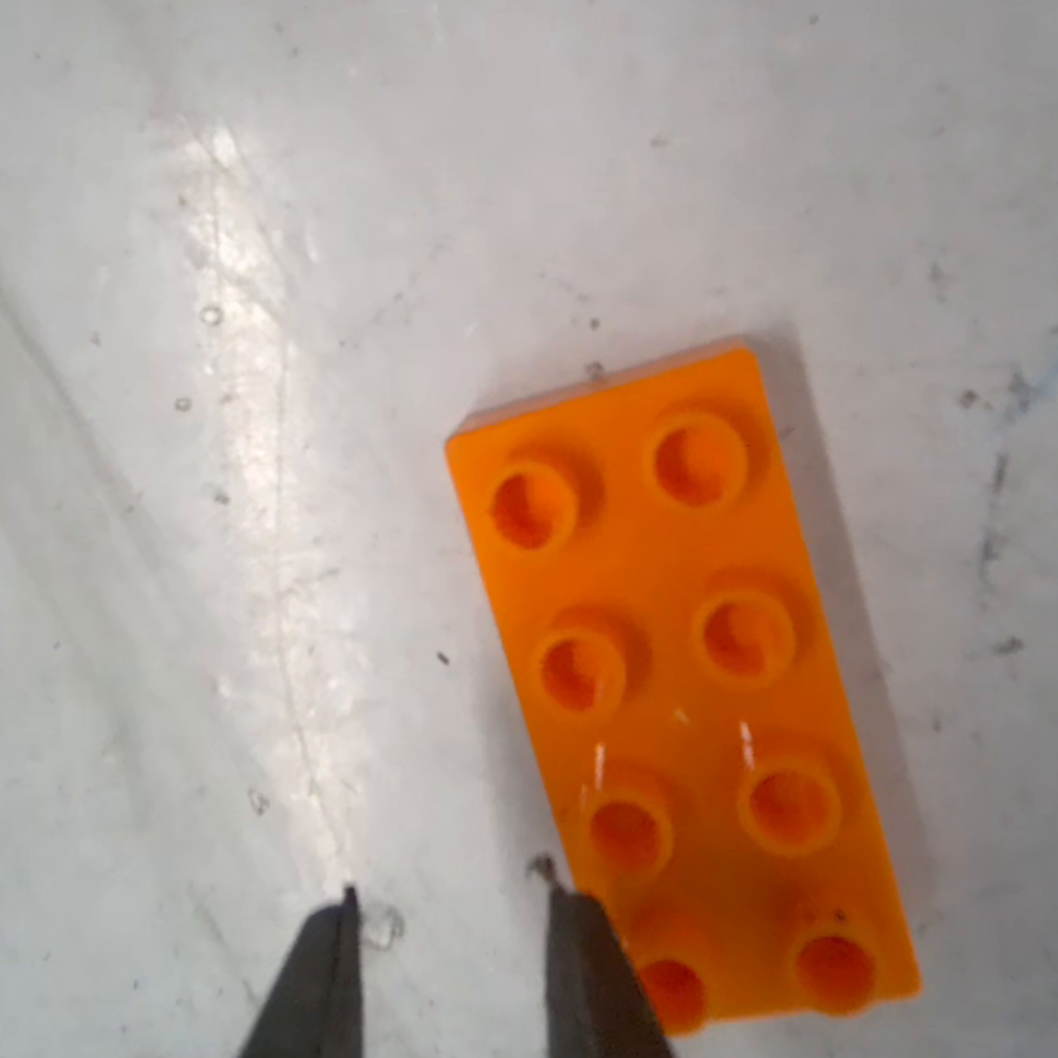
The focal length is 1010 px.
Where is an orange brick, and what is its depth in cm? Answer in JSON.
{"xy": [630, 495], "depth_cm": 9.9}
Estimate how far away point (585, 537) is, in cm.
10.0
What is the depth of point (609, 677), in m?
0.10
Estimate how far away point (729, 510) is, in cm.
9.7
